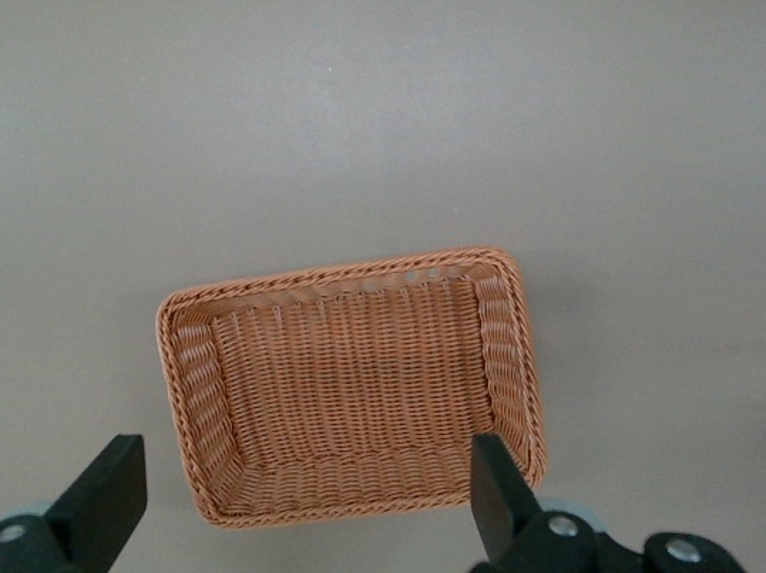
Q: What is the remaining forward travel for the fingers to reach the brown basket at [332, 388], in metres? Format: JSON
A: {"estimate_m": 0.397}
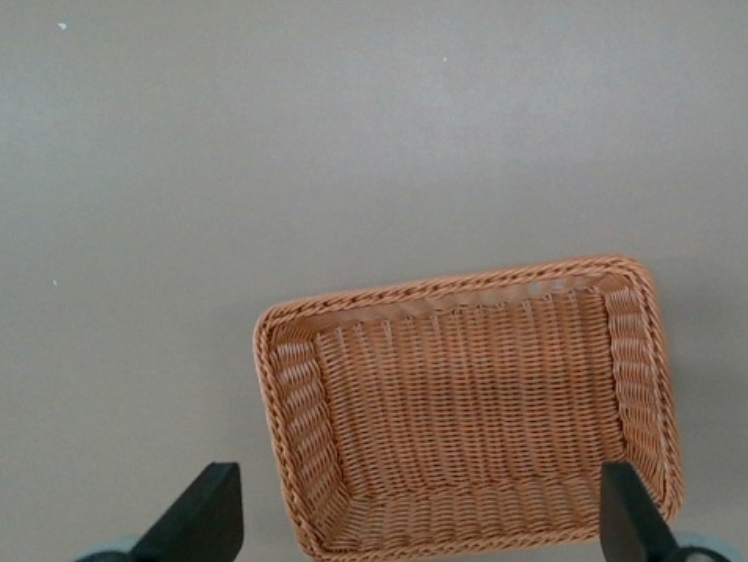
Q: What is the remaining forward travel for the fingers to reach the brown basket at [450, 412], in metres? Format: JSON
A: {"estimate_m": 0.397}
